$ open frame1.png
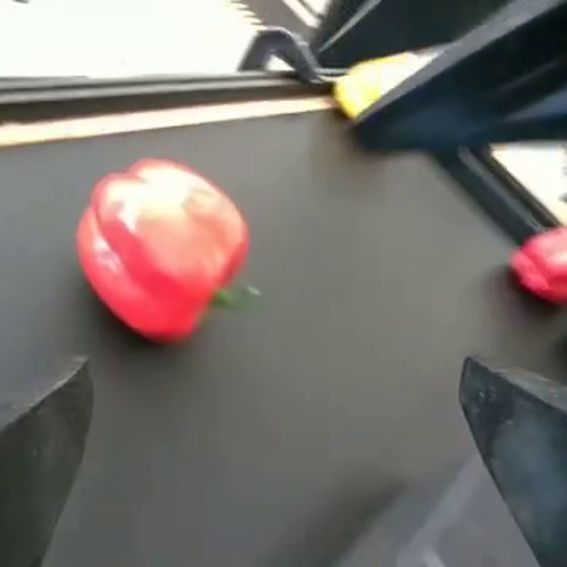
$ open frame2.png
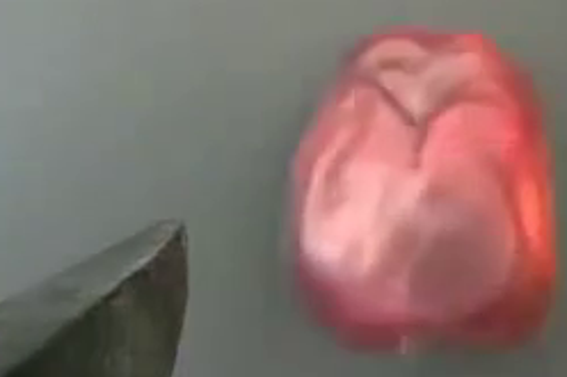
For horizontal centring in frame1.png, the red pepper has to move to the right.
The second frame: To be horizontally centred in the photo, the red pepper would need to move left.
